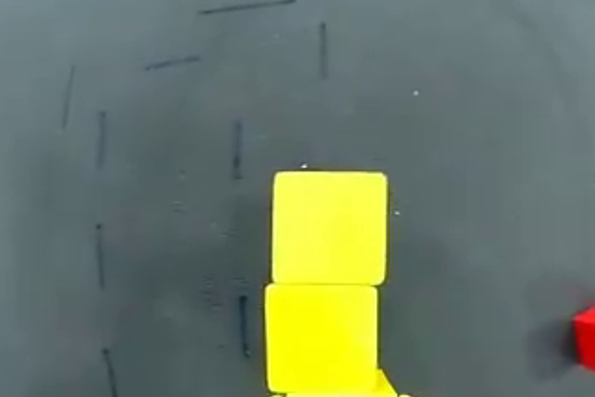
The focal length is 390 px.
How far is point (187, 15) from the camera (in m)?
0.193
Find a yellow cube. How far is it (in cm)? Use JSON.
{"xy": [329, 215], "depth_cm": 10.4}
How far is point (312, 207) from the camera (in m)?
0.104
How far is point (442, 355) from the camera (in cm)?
19.2
